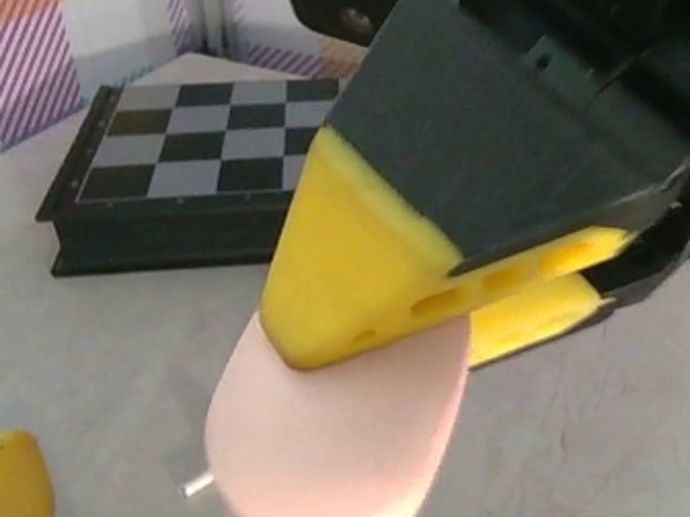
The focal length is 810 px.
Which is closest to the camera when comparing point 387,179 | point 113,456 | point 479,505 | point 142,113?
point 387,179

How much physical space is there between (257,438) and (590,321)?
7.9 cm

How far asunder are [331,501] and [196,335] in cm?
32.0

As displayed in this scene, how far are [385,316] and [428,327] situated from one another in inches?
0.55

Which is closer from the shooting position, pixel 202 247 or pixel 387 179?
pixel 387 179

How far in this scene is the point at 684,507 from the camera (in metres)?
0.347

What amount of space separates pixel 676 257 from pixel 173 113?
46.6cm

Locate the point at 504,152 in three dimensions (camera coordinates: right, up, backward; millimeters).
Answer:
(26, 17, -127)

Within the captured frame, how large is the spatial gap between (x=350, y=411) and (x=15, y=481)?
6.5 cm

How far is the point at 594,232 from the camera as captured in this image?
130 mm

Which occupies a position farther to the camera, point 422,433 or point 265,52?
point 265,52

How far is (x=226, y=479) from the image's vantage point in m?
0.156

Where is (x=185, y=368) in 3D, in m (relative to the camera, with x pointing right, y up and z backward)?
(-0.080, -0.055, -0.435)

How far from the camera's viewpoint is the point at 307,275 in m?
0.142

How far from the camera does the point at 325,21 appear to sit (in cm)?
21.2

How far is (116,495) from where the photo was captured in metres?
0.375

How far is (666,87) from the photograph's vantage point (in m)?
0.132

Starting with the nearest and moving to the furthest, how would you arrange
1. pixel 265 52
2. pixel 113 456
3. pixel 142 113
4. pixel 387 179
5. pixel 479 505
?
pixel 387 179 → pixel 479 505 → pixel 113 456 → pixel 142 113 → pixel 265 52

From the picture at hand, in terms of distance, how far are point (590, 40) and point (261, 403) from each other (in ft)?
0.296

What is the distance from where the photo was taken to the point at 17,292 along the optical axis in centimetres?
49.5

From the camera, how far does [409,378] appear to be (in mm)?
152

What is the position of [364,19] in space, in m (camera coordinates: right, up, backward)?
(0.005, 0.061, -0.202)

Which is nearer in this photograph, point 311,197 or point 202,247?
point 311,197
